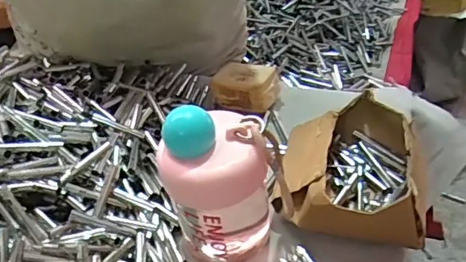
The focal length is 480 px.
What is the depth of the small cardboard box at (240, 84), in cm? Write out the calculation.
Edges: (210, 87), (280, 87)
Physical size ≈ 9.2 cm
Size in the image = 280 − 210 = 70 px
Depth = focal length × physical size ÷ size in the image = 480 × 9.2 ÷ 70 = 63.1 cm
